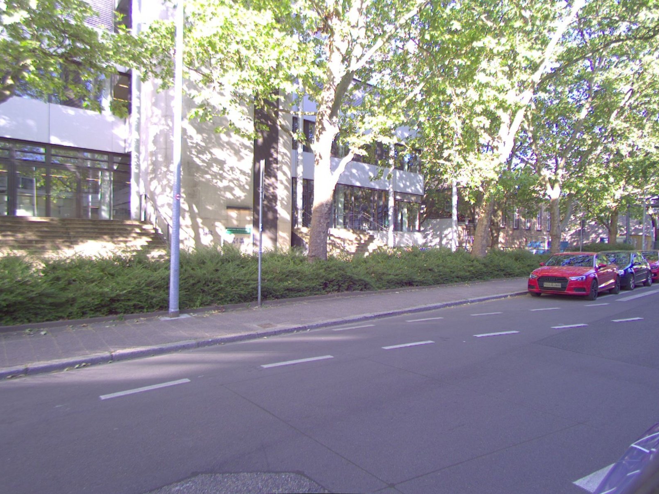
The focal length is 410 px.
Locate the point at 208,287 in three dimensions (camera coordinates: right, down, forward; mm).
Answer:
(-2657, 845, 8906)

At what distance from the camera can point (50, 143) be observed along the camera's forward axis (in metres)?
17.4

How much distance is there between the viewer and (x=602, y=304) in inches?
434

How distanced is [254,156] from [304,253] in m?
7.43

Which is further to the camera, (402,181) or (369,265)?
(402,181)

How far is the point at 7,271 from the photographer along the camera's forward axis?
6811 mm

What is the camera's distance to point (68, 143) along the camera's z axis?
57.9ft

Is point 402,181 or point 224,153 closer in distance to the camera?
point 224,153

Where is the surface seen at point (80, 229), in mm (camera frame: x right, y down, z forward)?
(-8700, -592, 13992)

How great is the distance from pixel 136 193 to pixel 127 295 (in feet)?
31.5

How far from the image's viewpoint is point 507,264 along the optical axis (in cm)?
1761

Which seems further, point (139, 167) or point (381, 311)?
point (139, 167)

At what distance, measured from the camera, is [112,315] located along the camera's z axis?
7353mm

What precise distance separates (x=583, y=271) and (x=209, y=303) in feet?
34.9

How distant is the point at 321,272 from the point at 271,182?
9.31 m

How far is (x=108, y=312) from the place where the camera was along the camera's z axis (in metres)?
7.47

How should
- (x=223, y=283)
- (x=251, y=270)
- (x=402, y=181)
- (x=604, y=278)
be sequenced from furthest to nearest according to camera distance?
(x=402, y=181), (x=604, y=278), (x=251, y=270), (x=223, y=283)

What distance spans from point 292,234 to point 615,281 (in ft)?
44.4

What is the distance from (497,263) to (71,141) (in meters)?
19.0

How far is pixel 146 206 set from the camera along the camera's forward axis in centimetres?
1662

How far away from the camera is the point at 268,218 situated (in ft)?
62.5

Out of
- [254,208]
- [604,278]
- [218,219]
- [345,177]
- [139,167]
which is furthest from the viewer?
[345,177]

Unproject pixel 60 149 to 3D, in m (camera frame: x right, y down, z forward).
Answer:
(-14.26, -4.99, 21.17)
